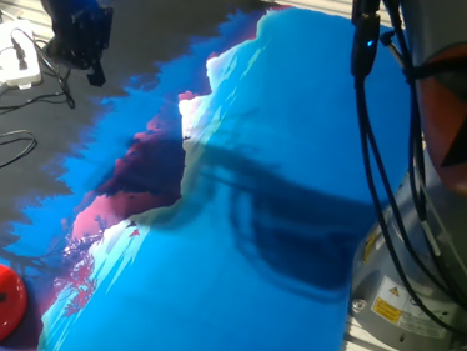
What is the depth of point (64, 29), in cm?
74.4
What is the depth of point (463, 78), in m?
0.48
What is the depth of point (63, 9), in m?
0.72
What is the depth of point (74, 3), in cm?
72.1
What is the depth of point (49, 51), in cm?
75.2
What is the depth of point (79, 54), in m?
0.81
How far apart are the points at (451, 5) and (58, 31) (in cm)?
47.4
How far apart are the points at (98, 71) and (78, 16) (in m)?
0.09
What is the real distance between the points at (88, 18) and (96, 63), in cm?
6.9
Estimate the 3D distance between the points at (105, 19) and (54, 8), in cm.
10.0
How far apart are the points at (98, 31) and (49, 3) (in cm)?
8.7
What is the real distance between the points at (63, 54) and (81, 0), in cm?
7.2
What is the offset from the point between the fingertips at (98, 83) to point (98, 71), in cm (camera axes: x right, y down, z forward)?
0.3, -1.1, -2.4
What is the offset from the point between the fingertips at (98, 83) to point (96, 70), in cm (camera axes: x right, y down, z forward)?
0.2, -1.3, -2.7
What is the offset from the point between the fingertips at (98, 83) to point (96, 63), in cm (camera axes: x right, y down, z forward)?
0.1, -2.4, -2.4
